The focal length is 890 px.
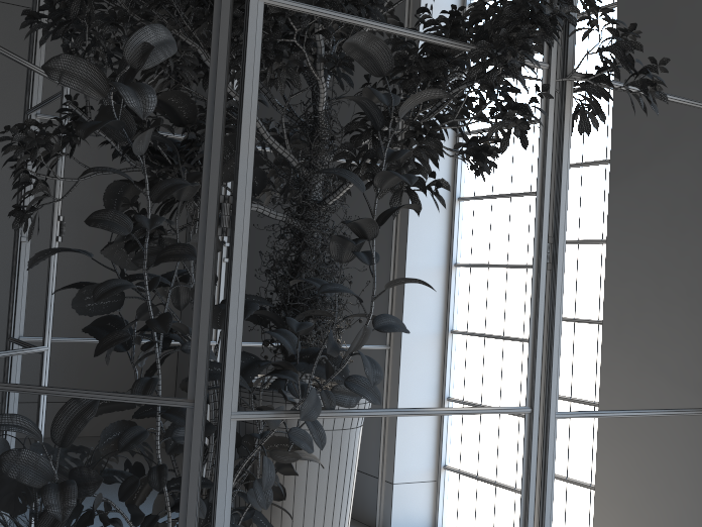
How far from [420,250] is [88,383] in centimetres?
386

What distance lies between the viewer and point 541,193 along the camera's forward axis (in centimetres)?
295

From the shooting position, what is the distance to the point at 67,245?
7.87 metres

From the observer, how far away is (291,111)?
11.8ft

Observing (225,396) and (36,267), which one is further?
(36,267)

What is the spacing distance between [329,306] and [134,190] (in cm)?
88

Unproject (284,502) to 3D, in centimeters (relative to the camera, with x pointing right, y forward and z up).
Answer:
(-25, 332, -88)

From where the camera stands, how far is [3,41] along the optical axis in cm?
754

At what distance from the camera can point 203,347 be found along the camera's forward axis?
2312 mm

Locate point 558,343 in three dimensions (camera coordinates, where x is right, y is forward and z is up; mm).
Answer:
(676, 2979, -262)

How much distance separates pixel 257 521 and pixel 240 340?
1126 millimetres

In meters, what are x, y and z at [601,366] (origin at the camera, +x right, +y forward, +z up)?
(1.09, 3.99, -0.45)

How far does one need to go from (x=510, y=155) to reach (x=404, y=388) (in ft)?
5.08

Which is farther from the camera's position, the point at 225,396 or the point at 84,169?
the point at 84,169

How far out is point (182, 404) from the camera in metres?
2.32

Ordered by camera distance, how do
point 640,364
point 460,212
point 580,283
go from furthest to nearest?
point 460,212 → point 580,283 → point 640,364

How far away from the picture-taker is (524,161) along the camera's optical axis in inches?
208

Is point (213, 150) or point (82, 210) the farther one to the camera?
point (82, 210)

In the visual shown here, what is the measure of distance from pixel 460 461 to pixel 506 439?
44 centimetres

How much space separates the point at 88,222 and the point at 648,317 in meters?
2.42

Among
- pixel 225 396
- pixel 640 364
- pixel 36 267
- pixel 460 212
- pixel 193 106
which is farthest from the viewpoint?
pixel 36 267

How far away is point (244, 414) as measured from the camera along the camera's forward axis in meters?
2.36

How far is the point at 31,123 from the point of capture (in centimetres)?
310
